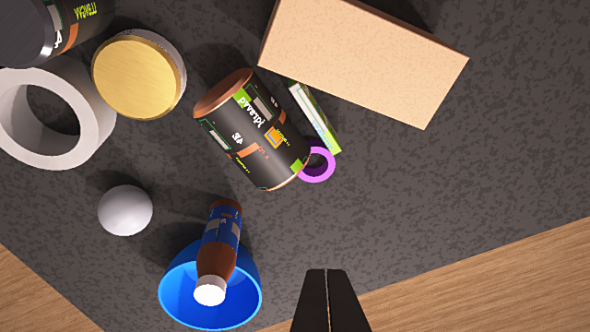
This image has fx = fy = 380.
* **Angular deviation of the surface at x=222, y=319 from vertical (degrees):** 6
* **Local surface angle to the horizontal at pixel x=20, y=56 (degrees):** 0
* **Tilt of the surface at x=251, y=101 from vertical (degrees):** 47
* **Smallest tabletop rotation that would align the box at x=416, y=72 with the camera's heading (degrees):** 65
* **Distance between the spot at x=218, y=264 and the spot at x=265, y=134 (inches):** 6
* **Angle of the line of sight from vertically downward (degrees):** 31
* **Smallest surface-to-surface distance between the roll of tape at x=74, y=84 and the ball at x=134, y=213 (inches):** 2
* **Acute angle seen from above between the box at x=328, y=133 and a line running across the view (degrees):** 58
